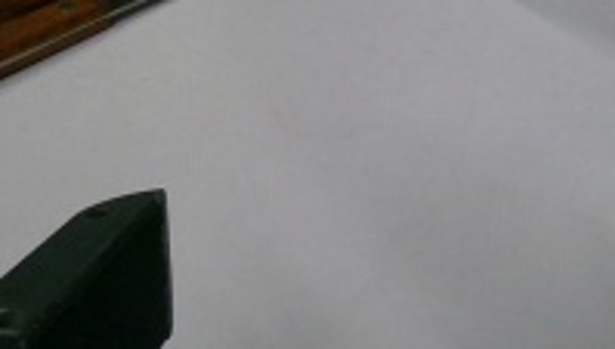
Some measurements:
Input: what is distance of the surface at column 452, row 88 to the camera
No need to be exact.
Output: That's 7 in.
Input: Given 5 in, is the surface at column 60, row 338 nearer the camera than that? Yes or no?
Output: yes
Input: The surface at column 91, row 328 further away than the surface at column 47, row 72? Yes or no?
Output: no
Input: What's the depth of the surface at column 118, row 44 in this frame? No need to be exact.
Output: Depth: 9 in.
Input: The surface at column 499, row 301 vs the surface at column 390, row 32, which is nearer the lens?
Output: Should be the surface at column 499, row 301.
